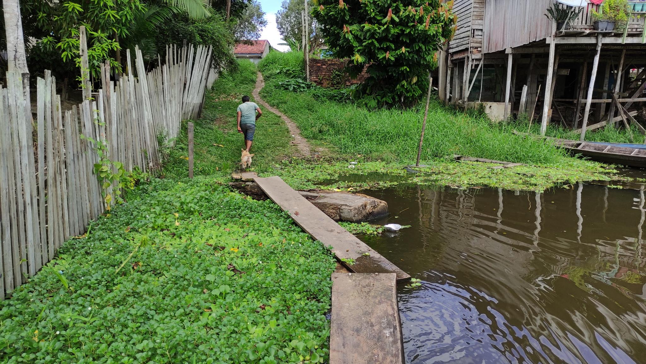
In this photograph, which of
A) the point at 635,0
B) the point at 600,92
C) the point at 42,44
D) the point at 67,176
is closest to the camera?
the point at 67,176

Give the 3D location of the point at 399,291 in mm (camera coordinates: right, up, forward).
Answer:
(734, -1051, 3957)

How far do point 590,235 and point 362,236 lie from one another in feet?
10.1

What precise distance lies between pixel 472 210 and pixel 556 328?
3332 millimetres

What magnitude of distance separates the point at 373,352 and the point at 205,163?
6680 millimetres

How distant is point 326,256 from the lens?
167 inches

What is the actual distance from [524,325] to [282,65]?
23.0 meters

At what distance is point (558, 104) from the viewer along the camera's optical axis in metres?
18.3

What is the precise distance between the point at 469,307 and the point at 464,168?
634 cm

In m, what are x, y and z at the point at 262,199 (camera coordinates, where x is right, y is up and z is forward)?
(-0.98, -0.28, 6.73)

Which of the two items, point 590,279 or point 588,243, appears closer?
point 590,279

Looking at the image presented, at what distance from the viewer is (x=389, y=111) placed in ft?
46.6

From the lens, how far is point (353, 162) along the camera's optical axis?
10.2m

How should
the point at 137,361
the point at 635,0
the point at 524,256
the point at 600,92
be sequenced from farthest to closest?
the point at 600,92 > the point at 635,0 > the point at 524,256 > the point at 137,361

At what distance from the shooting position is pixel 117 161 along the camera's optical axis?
497cm

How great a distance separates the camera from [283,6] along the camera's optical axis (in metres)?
39.2

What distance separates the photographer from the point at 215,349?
2.55 metres

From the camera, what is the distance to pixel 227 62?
1541 cm

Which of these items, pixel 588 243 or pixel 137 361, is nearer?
pixel 137 361

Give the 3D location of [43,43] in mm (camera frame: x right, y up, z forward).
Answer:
(-5840, 2889, 8617)

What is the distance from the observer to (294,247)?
4.33m

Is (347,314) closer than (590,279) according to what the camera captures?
Yes

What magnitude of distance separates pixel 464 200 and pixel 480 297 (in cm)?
351
